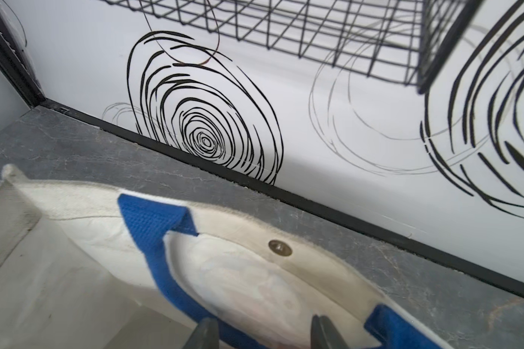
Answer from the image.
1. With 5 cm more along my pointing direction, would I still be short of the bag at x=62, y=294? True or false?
True.
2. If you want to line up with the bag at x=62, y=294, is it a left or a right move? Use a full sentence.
Aligning the TCP with the bag at x=62, y=294 requires a shift to the left.
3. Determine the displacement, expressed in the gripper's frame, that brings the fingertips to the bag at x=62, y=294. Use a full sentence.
In the end effector's own frame, reaching the bag at x=62, y=294 takes a move of 14.8 cm to the left, 6.1 cm down and 6.7 cm forward.
